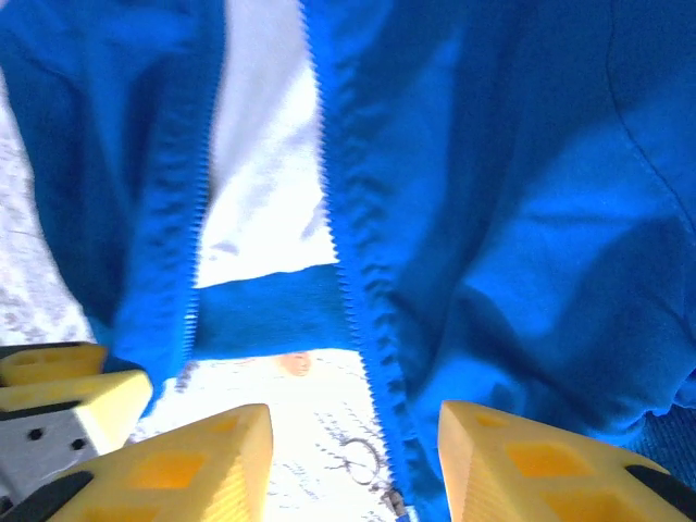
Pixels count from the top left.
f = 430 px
Input: In top-left-origin pixel coordinates, is the y of the zipper teeth at 344,283 minus the y of the jacket at 508,141 negative or positive?
Output: Positive.
Input: In image pixel coordinates, with x growing rightward, does the zipper teeth at 344,283 have a larger x value than the jacket at 508,141?
Output: No.
Input: In the horizontal range covered by the jacket at 508,141 and the zipper teeth at 344,283, is the jacket at 508,141 at the left or right end?
Output: Right.
